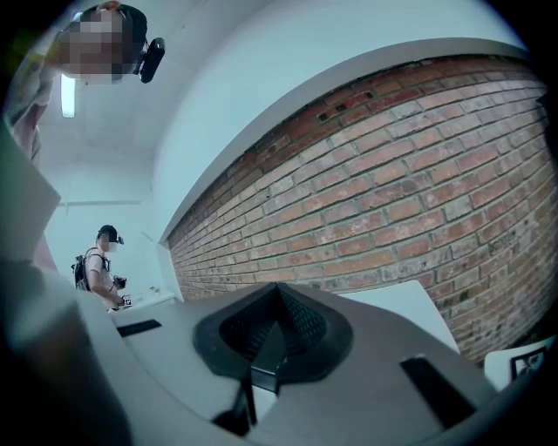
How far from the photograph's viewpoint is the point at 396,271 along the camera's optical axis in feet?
1.005

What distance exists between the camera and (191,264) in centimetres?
108.6

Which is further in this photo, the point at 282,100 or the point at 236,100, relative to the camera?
the point at 236,100

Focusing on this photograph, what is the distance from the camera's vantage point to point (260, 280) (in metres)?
0.599

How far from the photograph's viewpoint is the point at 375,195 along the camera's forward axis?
337mm

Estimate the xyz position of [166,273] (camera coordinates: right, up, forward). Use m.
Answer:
(-1.616, -0.764, 1.452)

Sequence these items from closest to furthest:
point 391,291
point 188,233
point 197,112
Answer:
point 391,291 → point 197,112 → point 188,233

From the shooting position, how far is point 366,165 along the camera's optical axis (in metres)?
0.344

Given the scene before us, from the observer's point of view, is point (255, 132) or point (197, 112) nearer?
point (255, 132)

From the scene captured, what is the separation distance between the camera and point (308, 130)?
43.5 centimetres

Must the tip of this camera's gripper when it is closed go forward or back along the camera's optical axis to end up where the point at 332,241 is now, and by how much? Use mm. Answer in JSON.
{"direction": "forward", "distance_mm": 310}

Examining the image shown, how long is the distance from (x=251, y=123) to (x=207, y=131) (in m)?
0.352

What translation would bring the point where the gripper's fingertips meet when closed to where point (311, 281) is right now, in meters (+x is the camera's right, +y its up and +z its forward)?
(0.126, -0.178, 0.354)

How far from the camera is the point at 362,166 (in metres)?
0.352

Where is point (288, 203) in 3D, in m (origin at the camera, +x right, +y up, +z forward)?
(0.032, 0.065, 0.499)

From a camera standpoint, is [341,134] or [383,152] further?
[341,134]

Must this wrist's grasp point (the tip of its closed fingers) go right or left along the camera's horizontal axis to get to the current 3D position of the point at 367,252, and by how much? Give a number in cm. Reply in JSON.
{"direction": "right", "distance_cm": 27.7}

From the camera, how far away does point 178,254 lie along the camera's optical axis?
4.332 ft

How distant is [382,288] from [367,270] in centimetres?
7.8

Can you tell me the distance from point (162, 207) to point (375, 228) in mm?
1771

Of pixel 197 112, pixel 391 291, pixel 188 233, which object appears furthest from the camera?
pixel 188 233

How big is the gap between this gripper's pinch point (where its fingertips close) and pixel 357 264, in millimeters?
378

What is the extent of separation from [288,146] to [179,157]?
91.4cm

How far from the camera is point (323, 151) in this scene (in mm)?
415

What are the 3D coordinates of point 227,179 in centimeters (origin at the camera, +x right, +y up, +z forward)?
(-29.2, 22.8, 69.7)

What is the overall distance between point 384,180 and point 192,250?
136.7 cm

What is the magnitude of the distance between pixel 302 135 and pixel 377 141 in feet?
0.869
